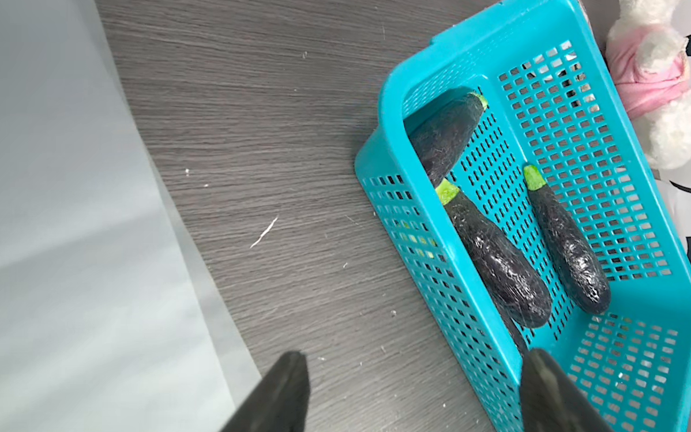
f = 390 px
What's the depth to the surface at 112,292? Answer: About 22.0 centimetres.
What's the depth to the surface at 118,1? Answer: About 22.9 centimetres.
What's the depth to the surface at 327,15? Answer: About 29.6 centimetres.
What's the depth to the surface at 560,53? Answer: About 31.5 centimetres.
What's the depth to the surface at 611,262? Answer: About 38.7 centimetres.
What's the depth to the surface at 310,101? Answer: About 28.3 centimetres.
